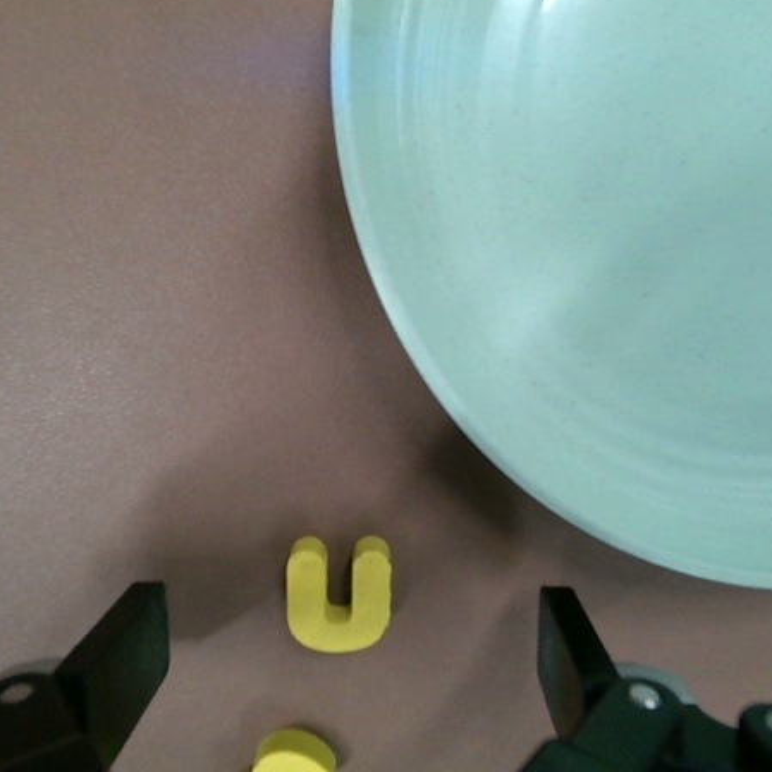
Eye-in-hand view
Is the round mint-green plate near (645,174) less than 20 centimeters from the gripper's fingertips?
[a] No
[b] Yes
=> b
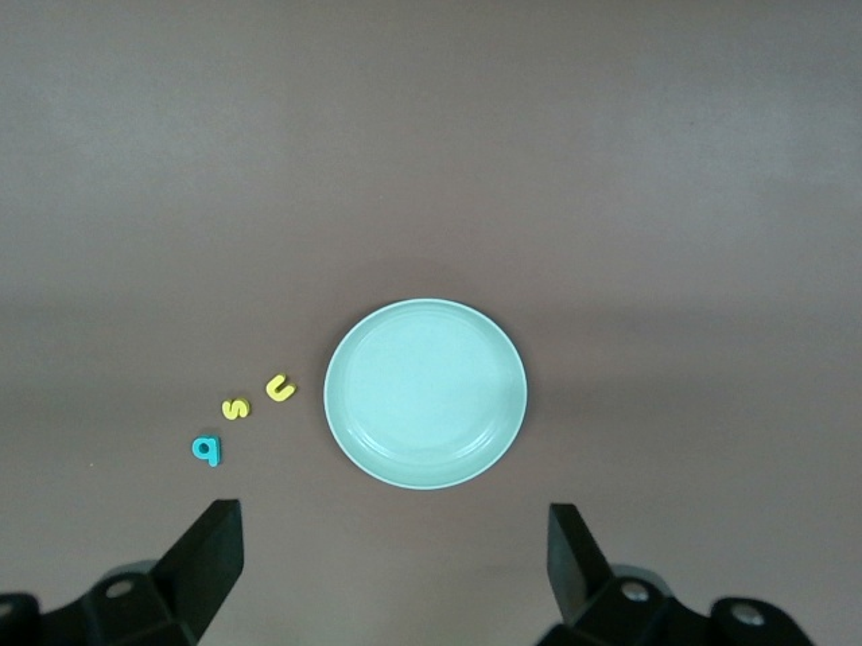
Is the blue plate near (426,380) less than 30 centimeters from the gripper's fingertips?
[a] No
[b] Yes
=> a
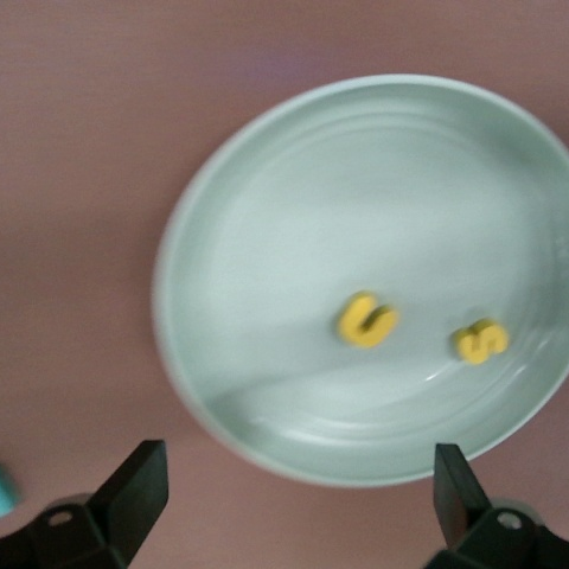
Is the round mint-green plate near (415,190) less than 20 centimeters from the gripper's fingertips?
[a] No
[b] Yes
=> b
